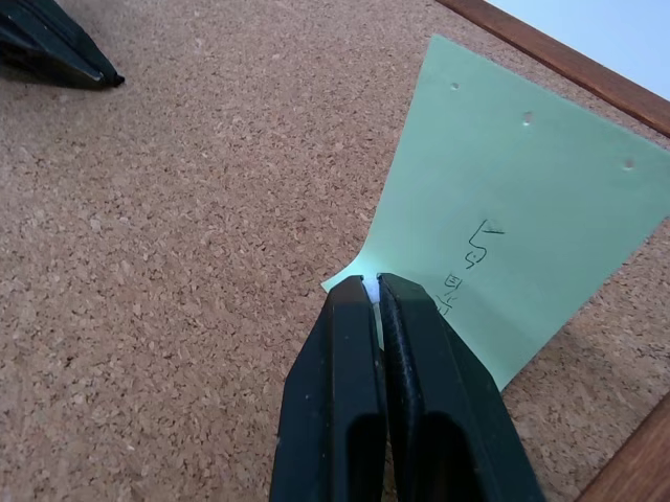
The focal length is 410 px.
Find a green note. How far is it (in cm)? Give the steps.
Pixel: (519, 198)
Edges: (390, 171), (604, 279)
Size in pixels = sqrt((604 - 390)^2 + (279 - 171)^2) = 240 px
True size ≈ 4.9 cm
Distance from the camera = focal length * true size / size in pixels = 410 * 4.9 / 240 = 8.4 cm
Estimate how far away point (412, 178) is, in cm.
9.6
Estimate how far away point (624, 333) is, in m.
0.111
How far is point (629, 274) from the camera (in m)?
0.122
